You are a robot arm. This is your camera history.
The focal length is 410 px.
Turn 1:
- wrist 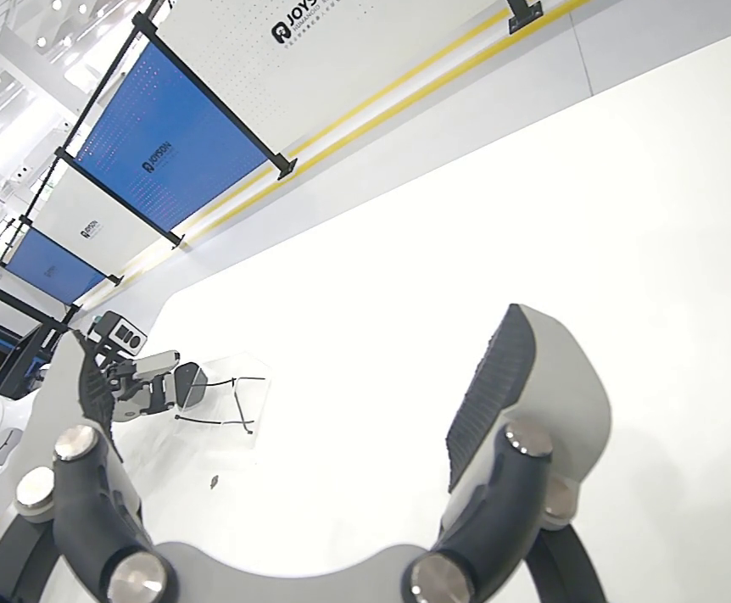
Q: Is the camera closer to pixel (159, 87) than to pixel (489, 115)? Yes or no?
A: no
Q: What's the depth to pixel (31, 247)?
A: 3.06 m
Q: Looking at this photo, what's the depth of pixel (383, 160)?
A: 1.59 m
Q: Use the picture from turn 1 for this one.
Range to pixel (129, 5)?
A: 4.08 m
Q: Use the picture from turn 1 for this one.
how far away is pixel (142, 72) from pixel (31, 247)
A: 2.21 m
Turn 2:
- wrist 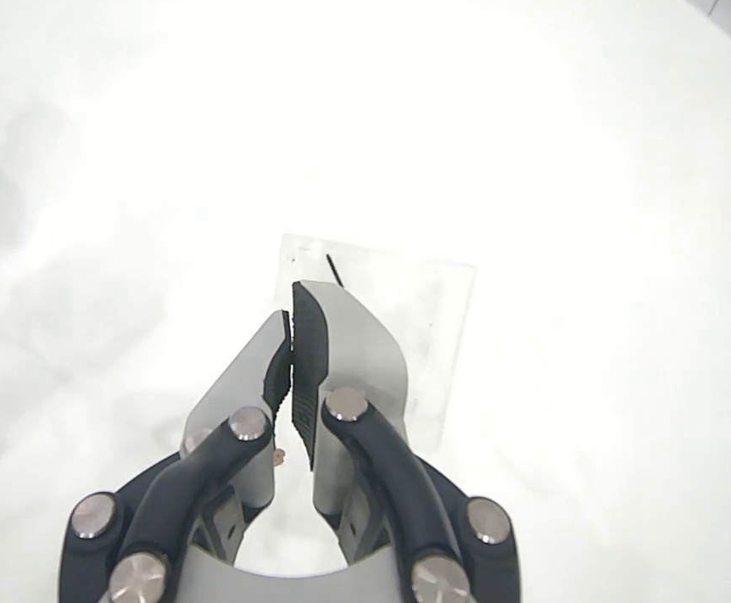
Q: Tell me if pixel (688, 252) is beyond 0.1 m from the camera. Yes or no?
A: yes
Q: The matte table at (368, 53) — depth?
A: 0.23 m
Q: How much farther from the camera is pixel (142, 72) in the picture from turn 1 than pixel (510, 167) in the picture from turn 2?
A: 1.57 m
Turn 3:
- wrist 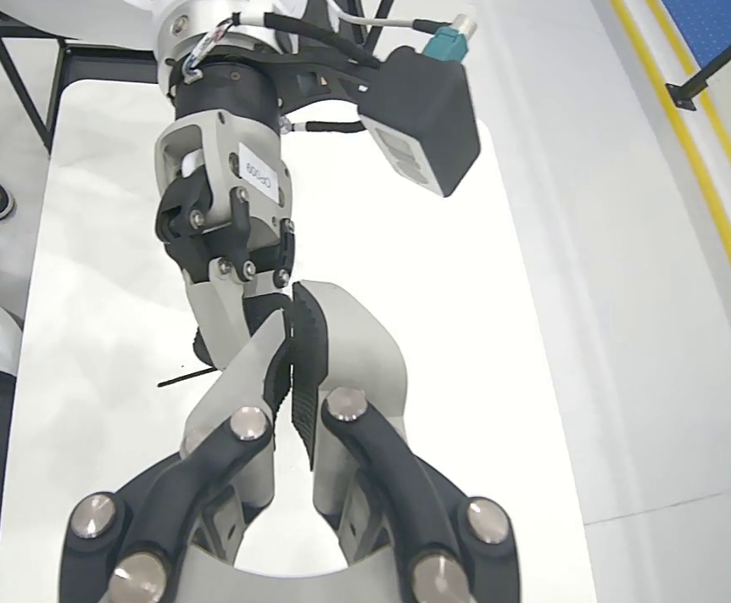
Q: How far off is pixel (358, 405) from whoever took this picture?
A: 0.08 m
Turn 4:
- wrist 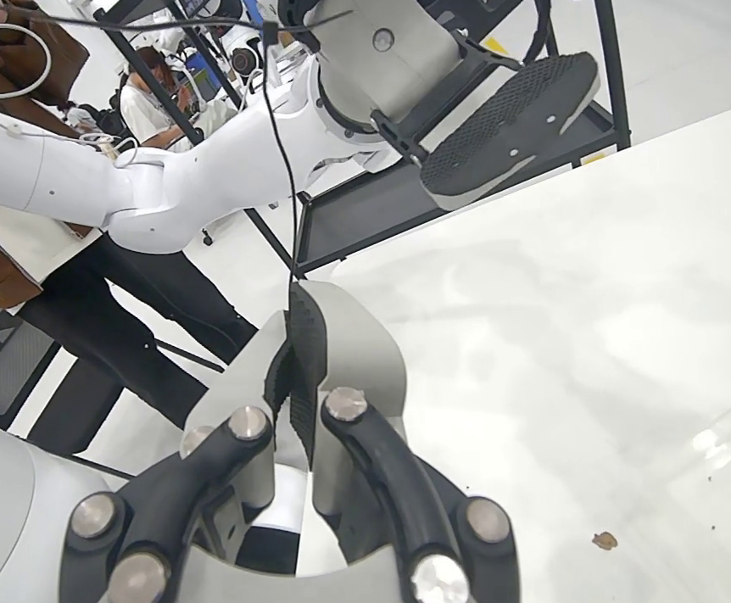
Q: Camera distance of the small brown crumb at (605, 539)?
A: 0.29 m
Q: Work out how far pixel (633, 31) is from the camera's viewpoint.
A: 1.53 m
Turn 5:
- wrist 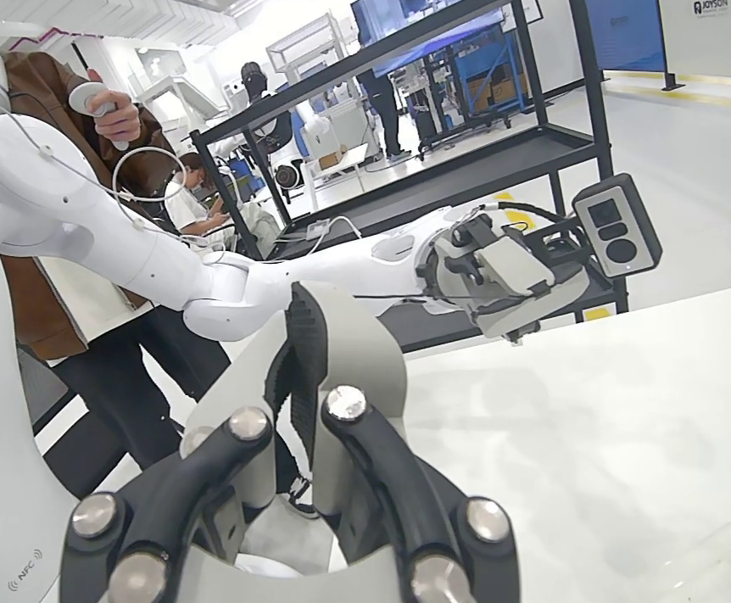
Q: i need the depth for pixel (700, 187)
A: 1.72 m
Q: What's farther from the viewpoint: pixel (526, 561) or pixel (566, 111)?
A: pixel (566, 111)
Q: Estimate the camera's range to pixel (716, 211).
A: 1.55 m
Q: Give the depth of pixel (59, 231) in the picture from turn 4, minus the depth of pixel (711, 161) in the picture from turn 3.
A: -0.94 m
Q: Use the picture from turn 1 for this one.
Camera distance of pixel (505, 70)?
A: 1.51 m
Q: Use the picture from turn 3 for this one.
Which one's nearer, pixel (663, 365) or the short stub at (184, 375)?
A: the short stub at (184, 375)
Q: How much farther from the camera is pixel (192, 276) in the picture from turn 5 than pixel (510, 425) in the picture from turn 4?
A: 0.14 m
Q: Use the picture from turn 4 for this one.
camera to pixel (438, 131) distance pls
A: 0.16 m
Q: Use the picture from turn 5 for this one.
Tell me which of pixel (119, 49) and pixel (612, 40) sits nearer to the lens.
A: pixel (612, 40)
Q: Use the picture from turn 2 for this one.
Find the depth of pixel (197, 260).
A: 0.23 m
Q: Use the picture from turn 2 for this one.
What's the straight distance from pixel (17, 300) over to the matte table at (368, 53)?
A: 0.26 m
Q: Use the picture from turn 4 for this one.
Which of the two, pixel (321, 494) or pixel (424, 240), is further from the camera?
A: pixel (424, 240)
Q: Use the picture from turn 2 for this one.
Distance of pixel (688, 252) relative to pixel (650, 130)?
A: 0.07 m
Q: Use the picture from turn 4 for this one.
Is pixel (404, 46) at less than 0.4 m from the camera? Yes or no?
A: yes
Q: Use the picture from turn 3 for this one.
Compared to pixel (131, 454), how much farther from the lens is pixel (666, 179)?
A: 1.15 m
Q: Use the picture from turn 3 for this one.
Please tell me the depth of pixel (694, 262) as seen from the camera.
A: 1.43 m
